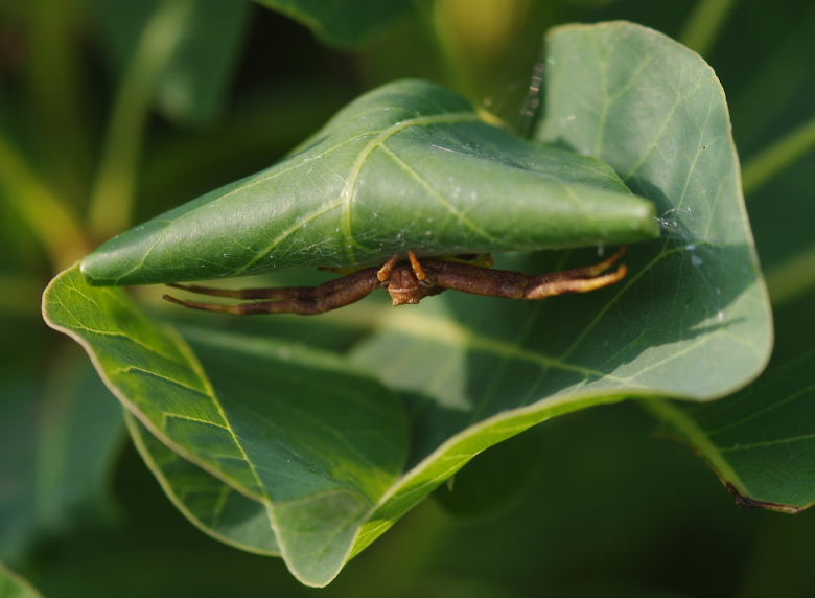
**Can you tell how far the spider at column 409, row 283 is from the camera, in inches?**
about 2.5 inches

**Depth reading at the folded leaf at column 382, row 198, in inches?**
about 2.3 inches

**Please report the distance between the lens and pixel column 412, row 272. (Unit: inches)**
about 2.5 inches

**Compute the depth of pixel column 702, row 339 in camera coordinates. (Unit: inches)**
about 2.3 inches

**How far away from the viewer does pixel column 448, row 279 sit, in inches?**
about 2.5 inches

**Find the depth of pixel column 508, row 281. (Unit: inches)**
about 2.5 inches

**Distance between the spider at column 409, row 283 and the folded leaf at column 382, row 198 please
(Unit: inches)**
about 0.2 inches

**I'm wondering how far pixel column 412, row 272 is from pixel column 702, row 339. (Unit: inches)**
about 0.6 inches

